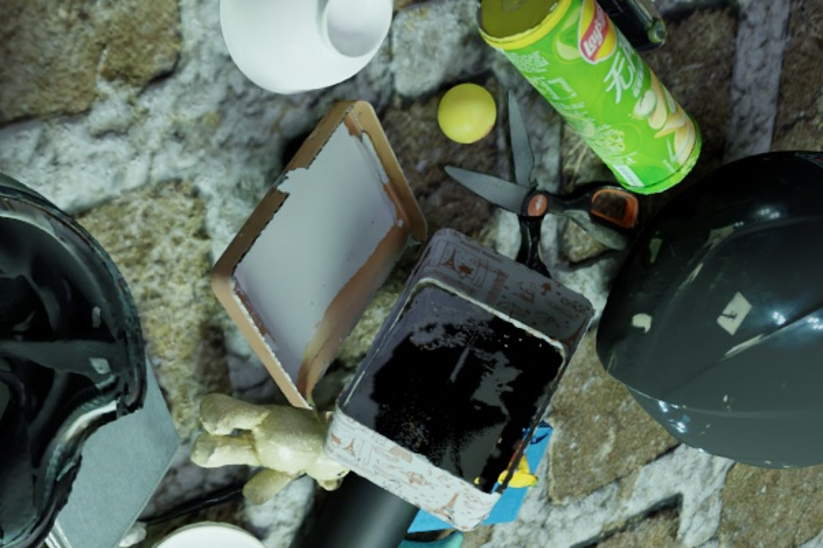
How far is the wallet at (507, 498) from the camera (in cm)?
105.9
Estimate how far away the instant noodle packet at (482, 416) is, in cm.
95.7
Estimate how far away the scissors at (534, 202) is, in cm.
97.9
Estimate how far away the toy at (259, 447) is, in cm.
89.9
